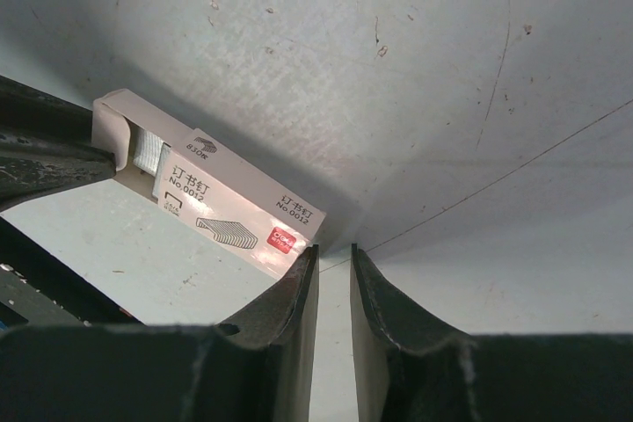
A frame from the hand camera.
Does the box fit in 1.6 centimetres of space side to side? Format: JSON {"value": false}
camera to the box distance pls
Answer in centimeters. Format: JSON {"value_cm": 12.2}
Give the true size of the box along its longest axis. Answer in centimeters. Format: JSON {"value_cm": 8.1}
